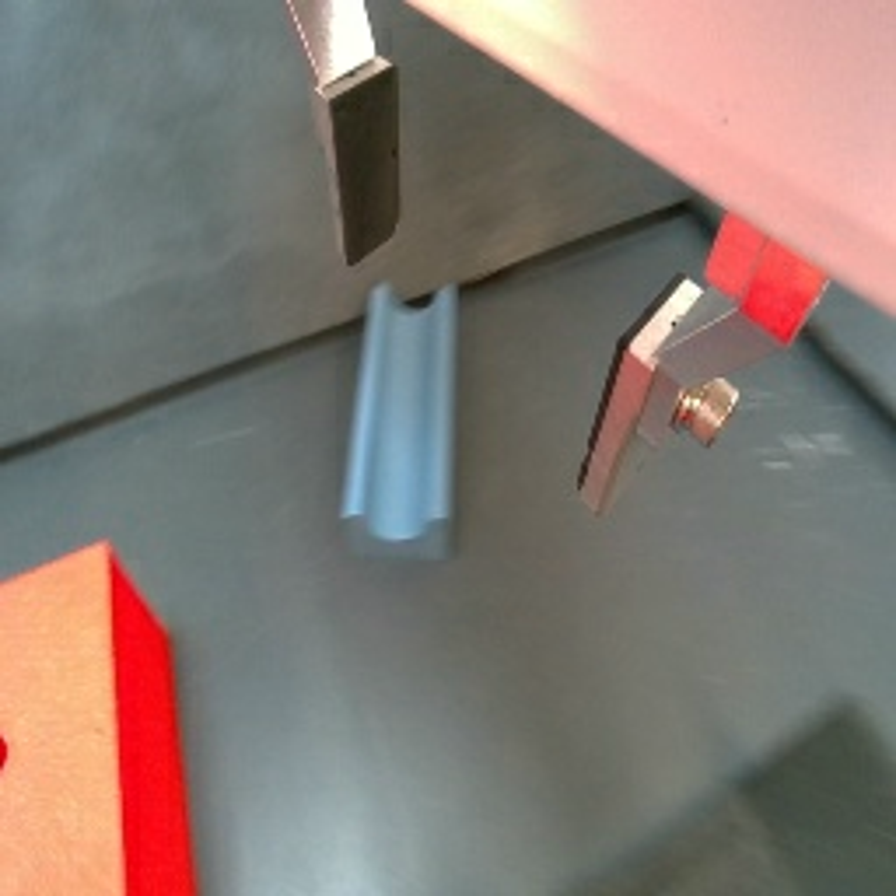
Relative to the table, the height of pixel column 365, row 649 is 0.0 cm.
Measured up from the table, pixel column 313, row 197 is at 4.3 cm.
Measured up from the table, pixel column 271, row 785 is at 0.0 cm.
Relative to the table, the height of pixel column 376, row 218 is 9.6 cm.
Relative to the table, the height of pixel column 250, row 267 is 3.0 cm.
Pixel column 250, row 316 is 1.8 cm above the table.
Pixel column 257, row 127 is 6.4 cm above the table.
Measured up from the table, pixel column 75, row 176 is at 6.4 cm.
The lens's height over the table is 19.2 cm.
